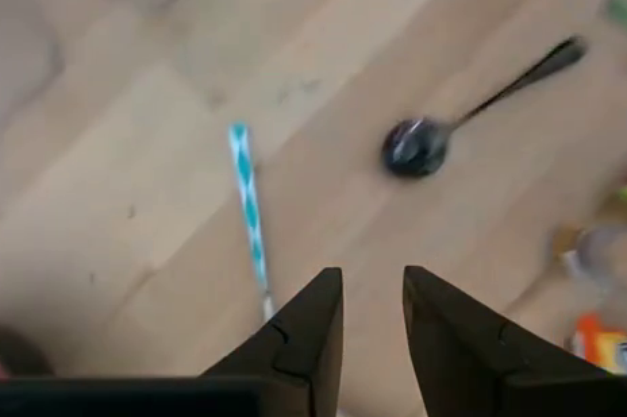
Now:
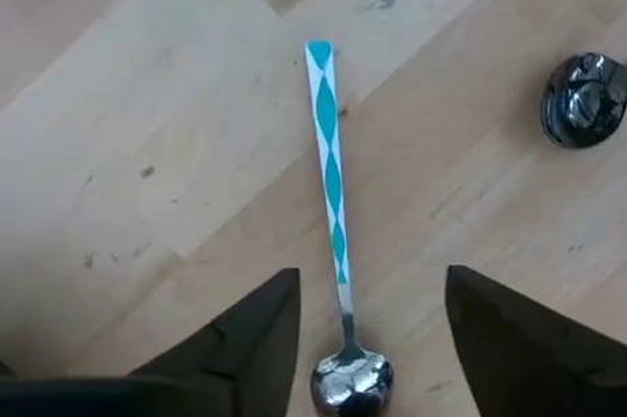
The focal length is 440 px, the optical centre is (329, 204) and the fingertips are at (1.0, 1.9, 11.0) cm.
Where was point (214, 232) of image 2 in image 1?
[175, 250]
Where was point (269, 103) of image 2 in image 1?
[207, 166]
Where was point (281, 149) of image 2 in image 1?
[217, 193]
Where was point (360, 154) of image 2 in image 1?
[270, 194]
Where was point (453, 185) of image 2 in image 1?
[336, 210]
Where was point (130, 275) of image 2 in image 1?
[121, 283]
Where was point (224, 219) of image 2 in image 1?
[182, 241]
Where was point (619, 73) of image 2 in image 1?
[435, 129]
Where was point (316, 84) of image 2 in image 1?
[236, 151]
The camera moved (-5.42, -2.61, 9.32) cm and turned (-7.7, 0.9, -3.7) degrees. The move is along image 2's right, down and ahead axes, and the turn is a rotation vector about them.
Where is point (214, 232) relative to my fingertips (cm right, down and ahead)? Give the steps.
Match in image 1: (175, 250)
Lens distortion: small
With the camera's turn undone = (175, 250) rotated by (7.7, -0.9, 3.7) degrees = (167, 181)
Parallax in y = 181 - 232 = -51 px
Pixels from centre = 181 - 204 = -23 px
Depth = (focal length * move down - pixels from centre * move ahead) / parallax = (440 * (-2.61) - (-23) * 9.32) / (-51) = (-1148.4 - (-214.36)) / (-51) = -934.04 / (-51) = 18.3 cm
Right of the camera = (x - centre x) * depth / focal length = (214 - 329) * 18.3 / 440 = -4.8 cm
Down from the camera = (y - centre y) * depth / focal length = (232 - 204) * 18.3 / 440 = 1.2 cm
Offset = (right, down, depth) - fingertips = (-4.8, 1.2, 18.3) - (1.0, 1.9, 11.0) = (-5.8, -0.7, 7.3) cm
Between the fingers? no
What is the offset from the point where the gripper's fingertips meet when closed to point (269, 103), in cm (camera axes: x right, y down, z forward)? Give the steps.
Match in image 1: (207, 166)
Lens distortion: small
With the camera's turn undone = (207, 166) rotated by (7.7, -0.9, 3.7) degrees = (201, 97)
Parallax in x = 201 - 269 = -68 px
Pixels from centre = 201 - 329 = -128 px
Depth = (focal length * move right - pixels from centre * move ahead) / parallax = (440 * (-5.42) - (-128) * 9.32) / (-68) = (-2384.8 - (-1192.96)) / (-68) = -1191.84 / (-68) = 17.5 cm
Right of the camera = (x - centre x) * depth / focal length = (269 - 329) * 17.5 / 440 = -2.4 cm
Down from the camera = (y - centre y) * depth / focal length = (103 - 204) * 17.5 / 440 = -4.0 cm
Offset = (right, down, depth) - fingertips = (-2.4, -4.0, 17.5) - (1.0, 1.9, 11.0) = (-3.4, -5.9, 6.5) cm
Between the fingers? no
